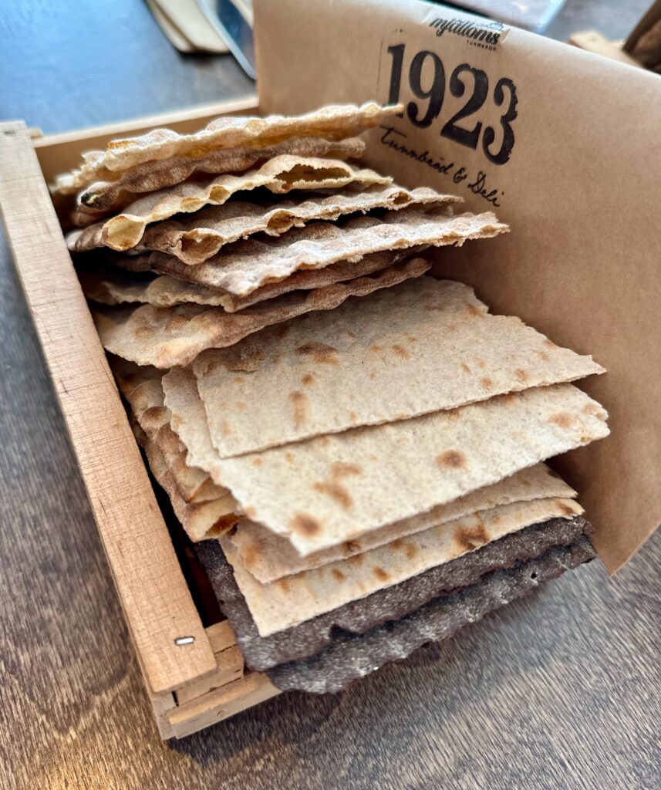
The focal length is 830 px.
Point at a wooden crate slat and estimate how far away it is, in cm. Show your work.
Position in the image: (220, 703)
Endpoints: (170, 726), (270, 682)
Size in the image = √((270 − 170)² + (726 − 682)²) = 109 px
Physical size ≈ 2.9 cm
Distance from the camera = focal length × physical size ÷ size in the image = 830 × 2.9 ÷ 109 = 22.1 cm
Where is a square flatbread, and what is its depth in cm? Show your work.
Position in the image: (372, 366)
Endpoints: (202, 397), (588, 356)
Size in the image = √((588 − 202)² + (397 − 356)²) = 388 px
Physical size ≈ 11.3 cm
Distance from the camera = focal length × physical size ÷ size in the image = 830 × 11.3 ÷ 388 = 24.2 cm
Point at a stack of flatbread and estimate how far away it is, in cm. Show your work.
Position in the image: (326, 389)
Endpoints: (156, 132), (476, 618)
Size in the image = √((476 − 156)² + (618 − 132)²) = 582 px
Physical size ≈ 16.4 cm
Distance from the camera = focal length × physical size ÷ size in the image = 830 × 16.4 ÷ 582 = 23.4 cm
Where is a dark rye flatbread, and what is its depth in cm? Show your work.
Position in the image: (382, 599)
Endpoints: (233, 627), (590, 529)
Size in the image = √((590 − 233)² + (627 − 529)²) = 370 px
Physical size ≈ 10.1 cm
Distance from the camera = focal length × physical size ÷ size in the image = 830 × 10.1 ÷ 370 = 22.7 cm
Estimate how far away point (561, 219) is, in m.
0.250
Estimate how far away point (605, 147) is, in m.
0.235
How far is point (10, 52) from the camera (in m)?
0.465
